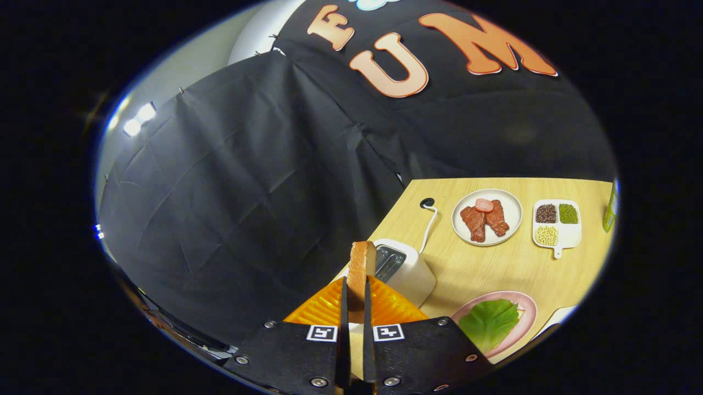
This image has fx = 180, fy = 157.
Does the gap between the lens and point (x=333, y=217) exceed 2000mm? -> no
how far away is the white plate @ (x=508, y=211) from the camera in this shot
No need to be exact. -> 358mm
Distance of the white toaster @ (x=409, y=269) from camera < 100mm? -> no
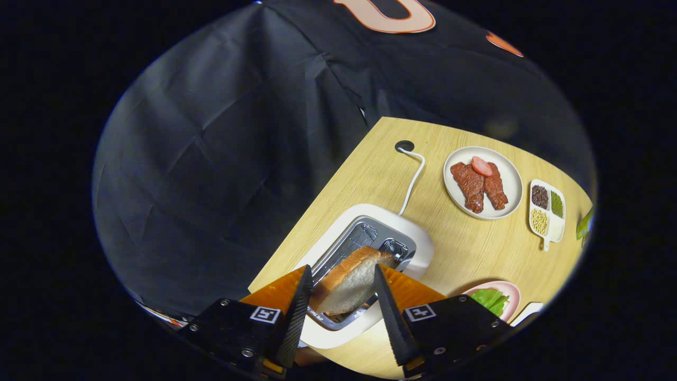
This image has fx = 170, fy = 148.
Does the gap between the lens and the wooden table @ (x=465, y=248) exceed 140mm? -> yes
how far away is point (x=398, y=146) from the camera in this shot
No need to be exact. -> 474mm
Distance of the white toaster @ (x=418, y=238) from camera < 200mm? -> yes
